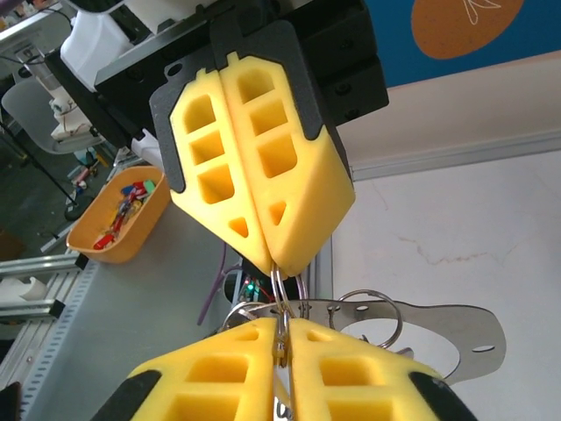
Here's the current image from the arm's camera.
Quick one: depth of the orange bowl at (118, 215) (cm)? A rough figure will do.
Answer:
82
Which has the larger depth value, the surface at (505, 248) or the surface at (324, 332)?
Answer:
surface at (505, 248)
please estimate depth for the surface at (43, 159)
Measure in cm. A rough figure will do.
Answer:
302
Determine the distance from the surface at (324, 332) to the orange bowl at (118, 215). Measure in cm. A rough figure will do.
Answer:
84
